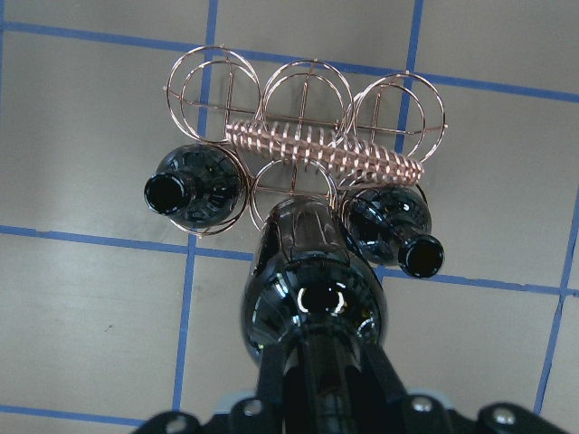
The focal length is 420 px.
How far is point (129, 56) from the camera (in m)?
0.484
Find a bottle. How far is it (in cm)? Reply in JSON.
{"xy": [194, 189], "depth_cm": 27.5}
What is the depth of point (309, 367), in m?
0.139
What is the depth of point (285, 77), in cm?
48.5
